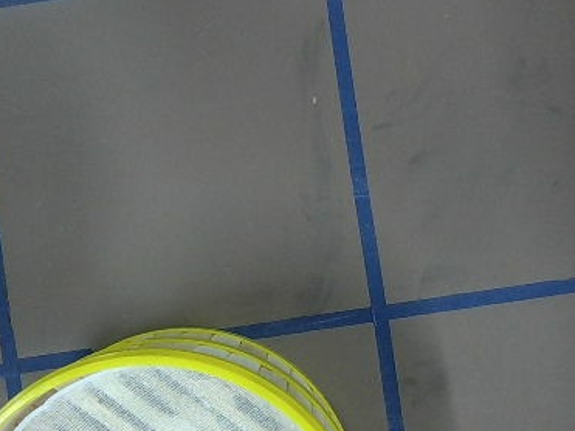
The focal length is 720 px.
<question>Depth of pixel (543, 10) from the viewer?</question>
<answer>around 47 cm</answer>
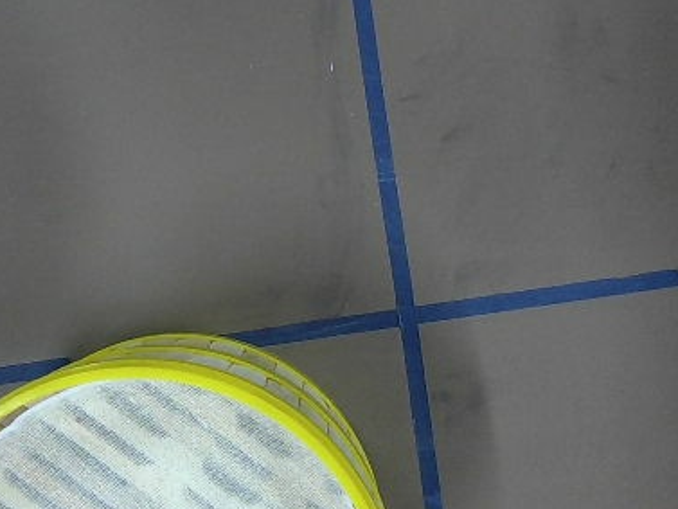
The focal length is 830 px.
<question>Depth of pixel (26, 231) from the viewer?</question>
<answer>around 46 cm</answer>
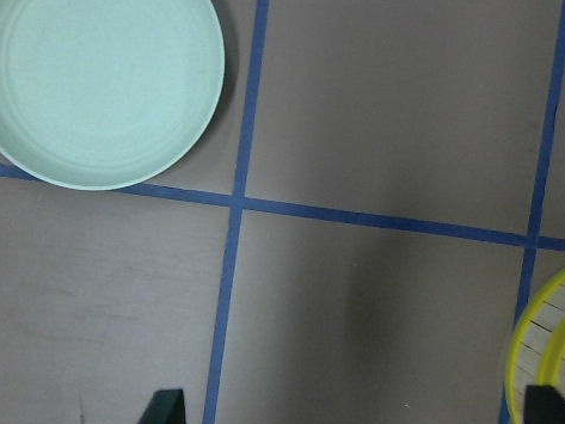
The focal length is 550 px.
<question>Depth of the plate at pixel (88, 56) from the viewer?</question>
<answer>around 45 cm</answer>
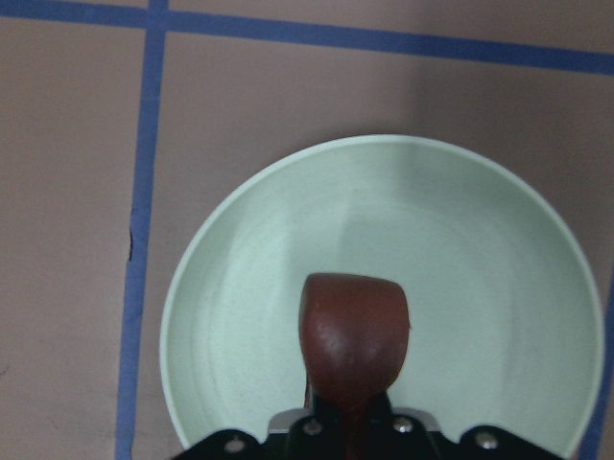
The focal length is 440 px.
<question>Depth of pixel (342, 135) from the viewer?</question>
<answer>around 22 cm</answer>
